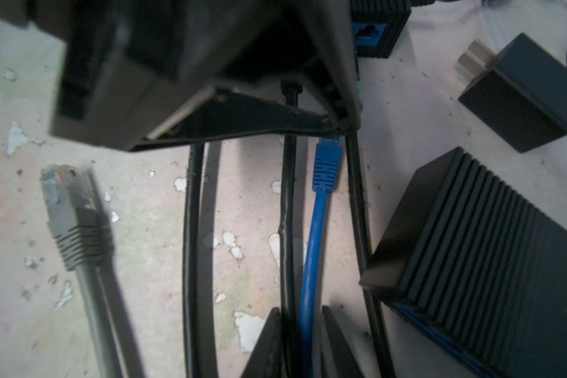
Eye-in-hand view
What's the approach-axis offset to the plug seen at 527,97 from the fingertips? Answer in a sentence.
The axial distance from the jaws to the plug seen at 527,97 is 6cm.
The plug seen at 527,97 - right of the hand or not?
Yes.
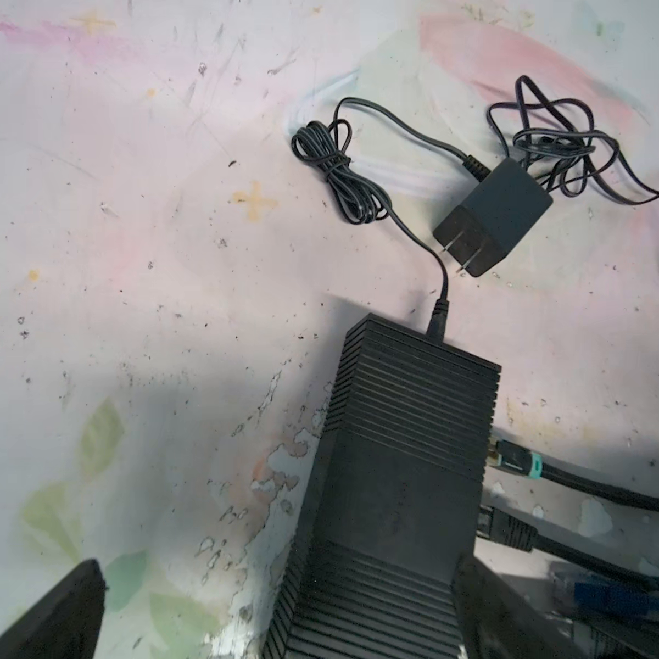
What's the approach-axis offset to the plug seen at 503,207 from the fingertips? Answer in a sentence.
The axial distance from the jaws to the plug seen at 503,207 is 14cm.
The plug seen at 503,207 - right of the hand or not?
Yes.
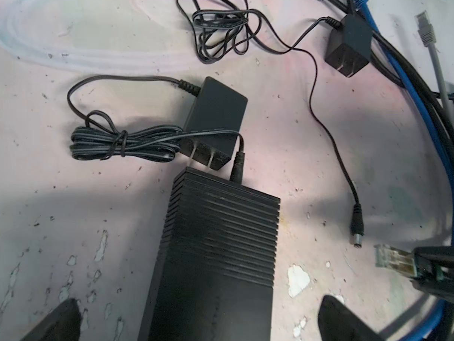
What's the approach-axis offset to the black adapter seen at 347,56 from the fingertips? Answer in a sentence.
The axial distance from the jaws to the black adapter seen at 347,56 is 21cm.
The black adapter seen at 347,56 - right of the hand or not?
Yes.
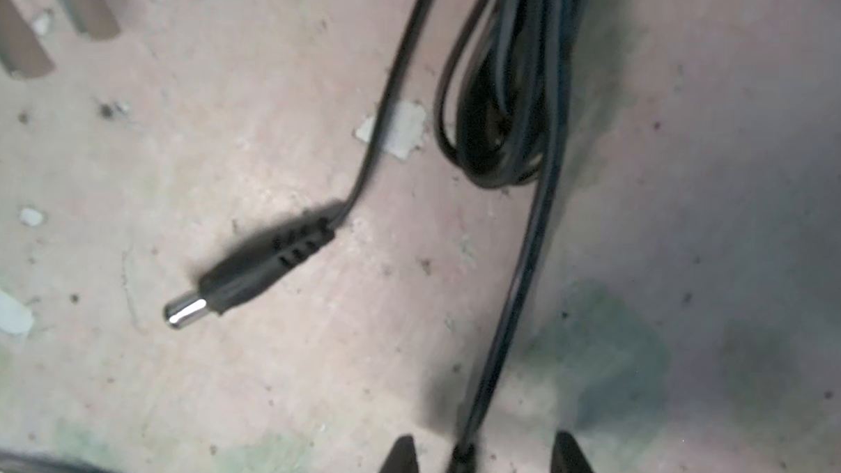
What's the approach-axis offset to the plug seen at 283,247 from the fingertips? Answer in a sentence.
The axial distance from the jaws to the plug seen at 283,247 is 1cm.
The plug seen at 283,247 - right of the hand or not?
No.
